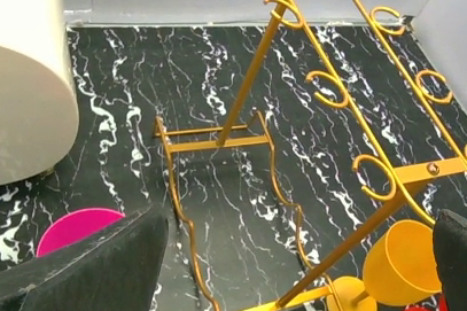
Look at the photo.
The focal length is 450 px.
### The gripper tips — how far from the rack at (406, 181)? [m] Use a full sentence.
The rack at (406, 181) is located 0.159 meters from the end effector's fingertips.

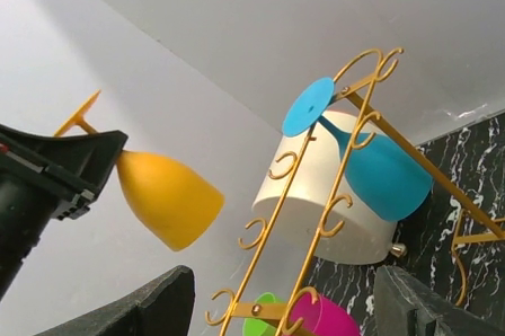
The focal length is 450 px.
### The gripper tips — how far from the rack at (275, 312)? [m] Use a full sentence.
The rack at (275, 312) is located 0.171 meters from the end effector's fingertips.

